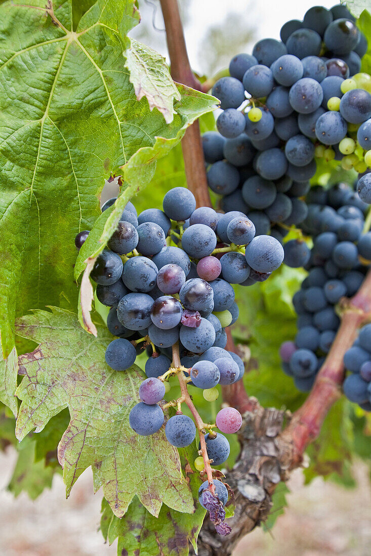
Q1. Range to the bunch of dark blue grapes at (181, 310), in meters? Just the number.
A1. 0.264

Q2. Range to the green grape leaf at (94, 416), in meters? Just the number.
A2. 0.284

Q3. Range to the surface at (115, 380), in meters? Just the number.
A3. 0.292

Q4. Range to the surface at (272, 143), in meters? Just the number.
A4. 0.350

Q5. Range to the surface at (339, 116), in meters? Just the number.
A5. 0.317

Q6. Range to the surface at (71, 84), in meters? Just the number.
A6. 0.301

